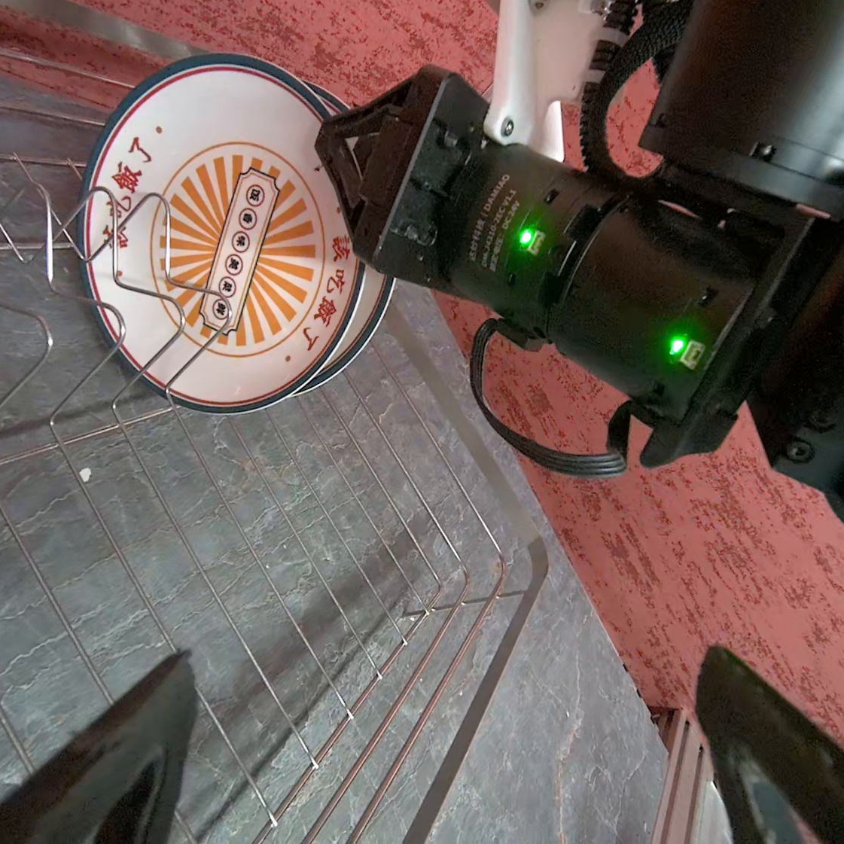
> How far should the hand move laterally to line up with the racked plates at (231, 254) (cm)? Tell me briefly.
Should be 12.0 cm to the left.
> The racked plates at (231, 254): how far in front of the fingers, along the direction the hand points (cm)? Tell me briefly.
About 23.4 cm.
> For pointing straight at the racked plates at (231, 254), is the needed shift up or down in the camera frame? Tell me briefly.
Up in the wrist-cam view.
